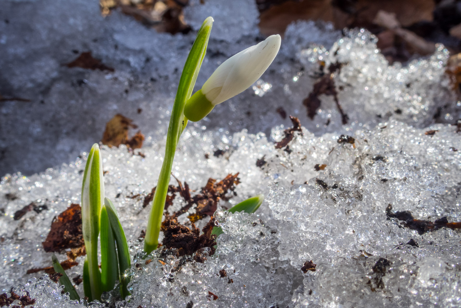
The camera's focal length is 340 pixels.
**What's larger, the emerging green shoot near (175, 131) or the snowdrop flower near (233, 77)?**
the emerging green shoot

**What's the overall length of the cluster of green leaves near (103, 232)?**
roughly 0.038 m

